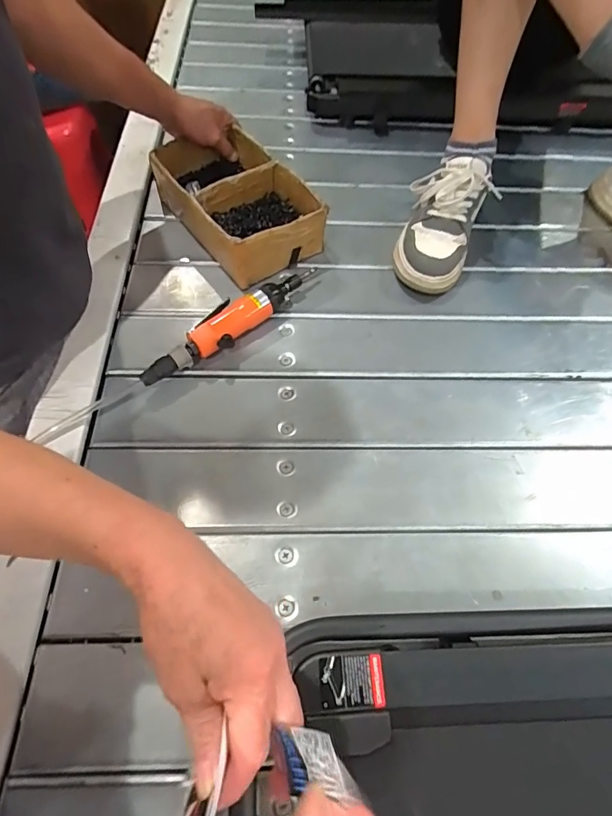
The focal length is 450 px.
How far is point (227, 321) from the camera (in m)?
0.581
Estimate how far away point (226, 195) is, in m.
0.646
